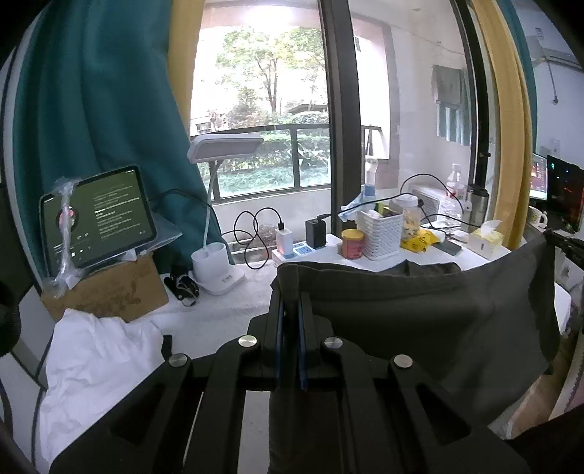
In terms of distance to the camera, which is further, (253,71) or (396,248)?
(253,71)

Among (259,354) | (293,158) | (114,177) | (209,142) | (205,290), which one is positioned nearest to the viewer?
(259,354)

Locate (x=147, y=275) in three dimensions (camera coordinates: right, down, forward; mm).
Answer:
(-275, 65, 364)

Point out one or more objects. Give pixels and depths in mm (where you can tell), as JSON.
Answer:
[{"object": "cardboard box", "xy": [110, 288], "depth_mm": 306}, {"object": "dark grey garment", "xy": [420, 314], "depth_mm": 142}, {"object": "tablet", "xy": [97, 215]}]

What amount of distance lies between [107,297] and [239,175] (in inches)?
71.51

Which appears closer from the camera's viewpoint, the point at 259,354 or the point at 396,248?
the point at 259,354

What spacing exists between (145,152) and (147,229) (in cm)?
15.5

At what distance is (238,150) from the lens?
353mm

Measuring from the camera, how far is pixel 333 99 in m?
0.529

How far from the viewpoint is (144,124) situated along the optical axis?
1.035ft

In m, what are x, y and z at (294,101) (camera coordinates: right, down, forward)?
(0.037, -1.268, 1.759)

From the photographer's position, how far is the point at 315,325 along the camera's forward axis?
89mm

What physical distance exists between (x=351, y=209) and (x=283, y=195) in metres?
1.543

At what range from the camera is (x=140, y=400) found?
4.2cm

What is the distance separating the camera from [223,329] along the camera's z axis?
14.35 inches

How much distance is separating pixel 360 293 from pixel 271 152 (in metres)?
2.025

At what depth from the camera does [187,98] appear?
1.129ft

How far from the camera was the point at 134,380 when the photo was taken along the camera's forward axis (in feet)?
0.738
